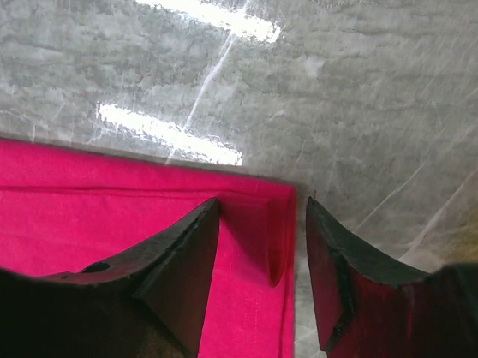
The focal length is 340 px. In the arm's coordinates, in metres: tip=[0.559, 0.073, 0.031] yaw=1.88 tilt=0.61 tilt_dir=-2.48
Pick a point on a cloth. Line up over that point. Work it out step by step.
Cloth: pixel (69, 209)
Spot straight below the gripper: (262, 204)
Offset right in the image ≈ -0.110 m
Offset up in the image ≈ -0.016 m
Image right, in the arm's axes = (cos(yaw), sin(yaw)) = (cos(1.88), sin(1.88)) = (-0.304, 0.953)
Image up, in the arm's axes = (-sin(yaw), cos(yaw)) = (-0.953, -0.304)
Move = offset right × image right + offset up × image up = -0.110 × (-0.304, 0.953) + (-0.016) × (-0.953, -0.304) = (0.049, -0.100) m
Target = tip + move = (0.559, 0.073) + (0.049, -0.100) = (0.608, -0.027) m
Distance to move = √(0.049² + (-0.100)²) = 0.111 m
Lined up to begin with (within 0.02 m)? 0.111 ≥ 0.02, so no
